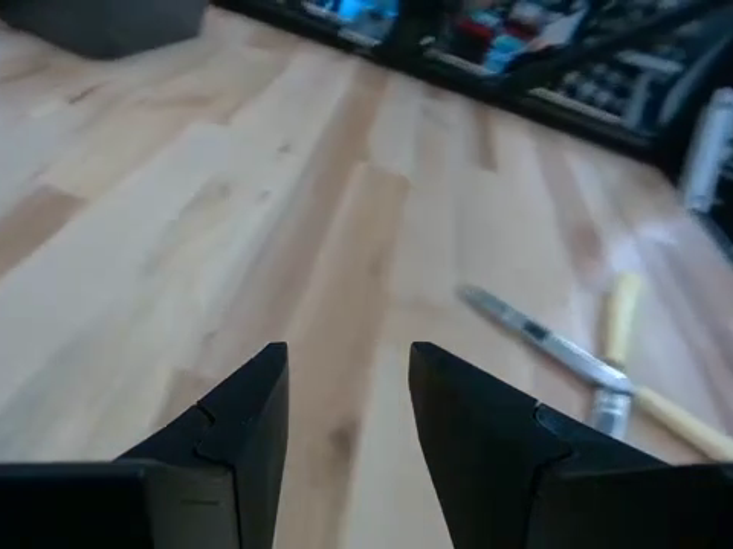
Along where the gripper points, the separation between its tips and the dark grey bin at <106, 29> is 35.6 cm.
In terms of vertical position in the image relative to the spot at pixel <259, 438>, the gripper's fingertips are further up.
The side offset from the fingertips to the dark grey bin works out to 17.7 cm to the left.
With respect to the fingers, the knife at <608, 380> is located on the right.
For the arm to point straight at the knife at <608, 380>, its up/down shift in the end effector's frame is 9.5 cm down.
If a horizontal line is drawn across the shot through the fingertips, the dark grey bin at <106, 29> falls above it.
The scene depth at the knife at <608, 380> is 28.1 cm.
